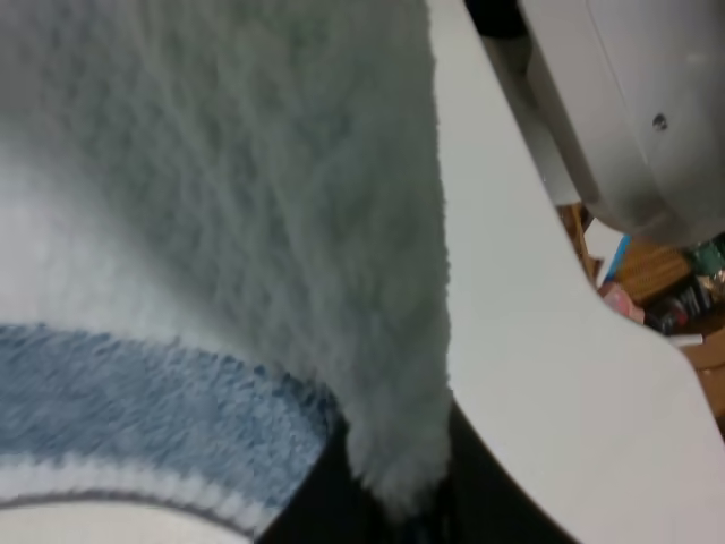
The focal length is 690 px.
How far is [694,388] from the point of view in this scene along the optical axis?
0.283 m

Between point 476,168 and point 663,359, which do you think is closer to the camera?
point 476,168

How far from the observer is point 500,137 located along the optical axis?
22.9cm

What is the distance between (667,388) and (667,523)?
0.068m

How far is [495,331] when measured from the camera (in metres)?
0.252

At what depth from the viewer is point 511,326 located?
25.3cm

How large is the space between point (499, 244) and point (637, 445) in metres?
0.111

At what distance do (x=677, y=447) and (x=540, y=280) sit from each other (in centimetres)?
10.6

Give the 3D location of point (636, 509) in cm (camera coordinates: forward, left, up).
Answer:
(29.4, -11.6, -10.1)

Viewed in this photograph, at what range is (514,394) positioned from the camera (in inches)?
10.35

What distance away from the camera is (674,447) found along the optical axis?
0.290m

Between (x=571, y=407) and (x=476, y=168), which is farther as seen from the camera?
(x=571, y=407)

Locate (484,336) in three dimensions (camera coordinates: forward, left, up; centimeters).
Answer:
(25.2, -4.5, -2.4)

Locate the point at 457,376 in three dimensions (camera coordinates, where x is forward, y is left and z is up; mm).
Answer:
(256, -35, -40)

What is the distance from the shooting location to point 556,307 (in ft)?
0.834

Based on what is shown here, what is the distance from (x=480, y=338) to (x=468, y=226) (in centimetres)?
4.4

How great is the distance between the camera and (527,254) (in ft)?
0.802

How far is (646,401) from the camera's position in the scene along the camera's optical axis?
0.276 metres

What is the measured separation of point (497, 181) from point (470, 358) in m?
0.066

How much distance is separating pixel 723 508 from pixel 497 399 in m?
0.132
